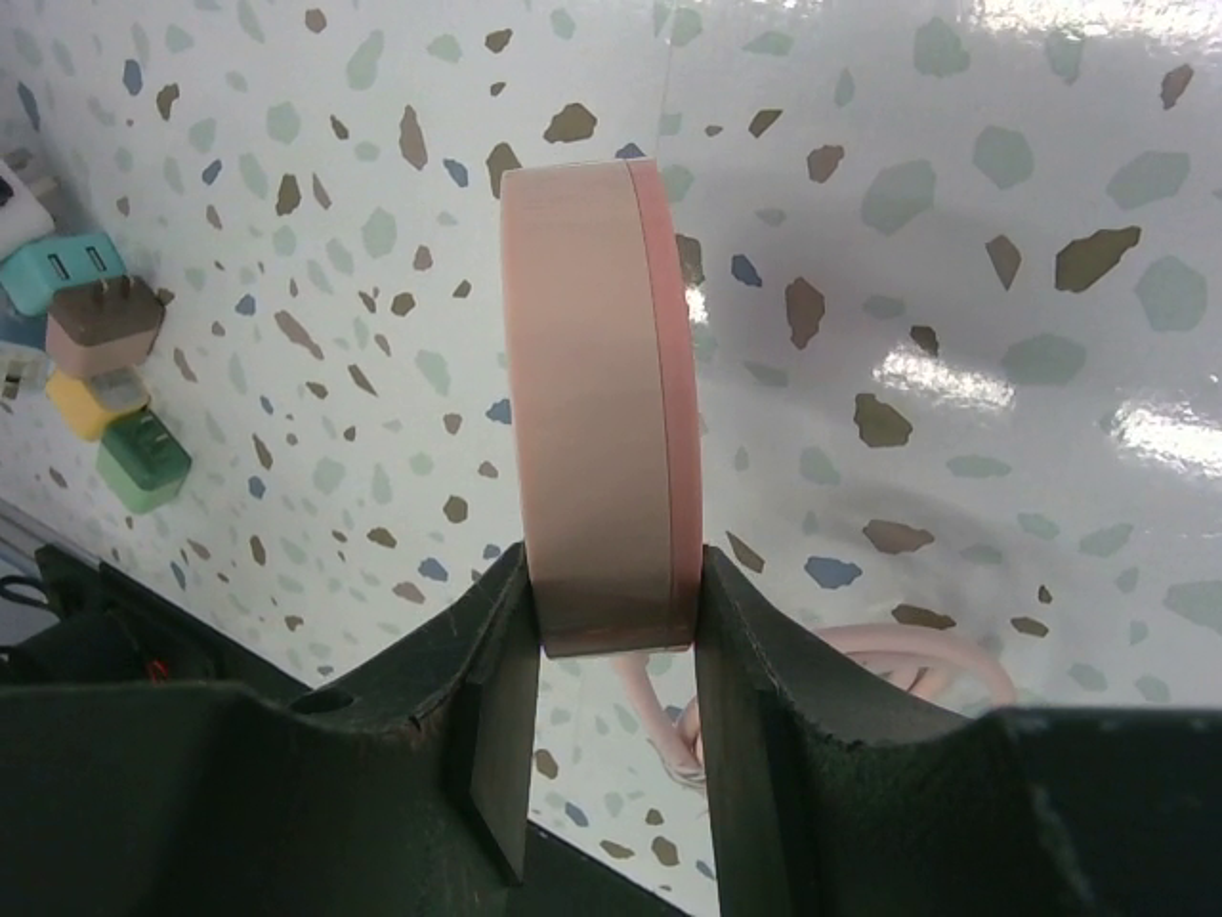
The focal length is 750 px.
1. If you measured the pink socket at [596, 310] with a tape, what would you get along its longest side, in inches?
About 3.3 in
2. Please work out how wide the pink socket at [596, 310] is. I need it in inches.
About 1.1 in
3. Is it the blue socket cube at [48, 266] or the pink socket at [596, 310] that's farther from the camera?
The blue socket cube
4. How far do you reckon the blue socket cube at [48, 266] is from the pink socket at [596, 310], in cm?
About 36.9 cm
